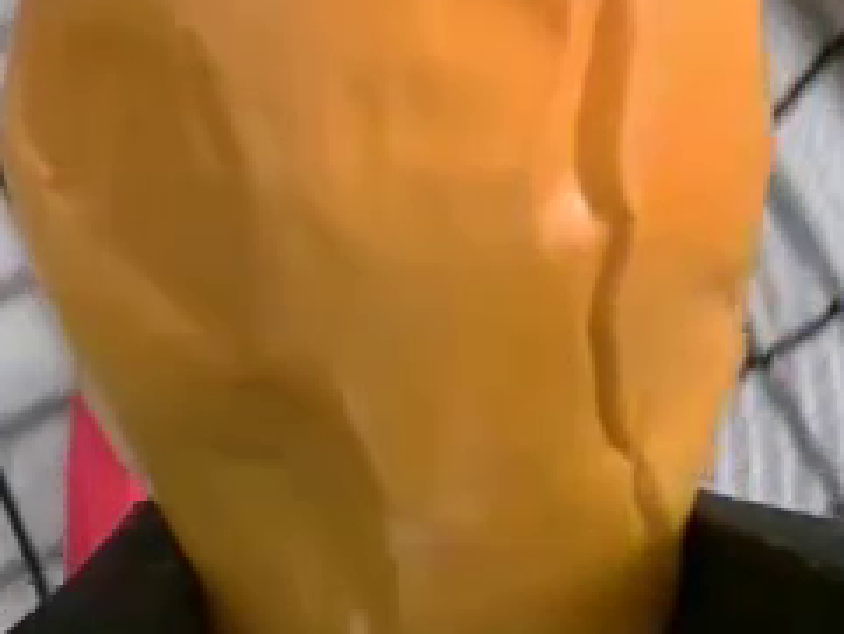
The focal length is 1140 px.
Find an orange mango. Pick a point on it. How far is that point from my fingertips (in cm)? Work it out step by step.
Where the fingertips would meet: pixel (414, 544), depth ≈ 10.9 cm
Orange mango: pixel (390, 243), depth ≈ 7.4 cm
Forward = object depth − fingertip depth = 7.4 − 10.9 = -3.5 cm
Right of the fingertips ≈ -0.5 cm
Down from the fingertips ≈ -2.5 cm
Total distance = √(forward² + right² + down²) = √((-3.5)² + (-0.5)² + (-2.5)²) = 4.3 cm
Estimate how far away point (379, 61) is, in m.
0.07
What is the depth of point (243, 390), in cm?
8.1
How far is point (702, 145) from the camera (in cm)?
7.7
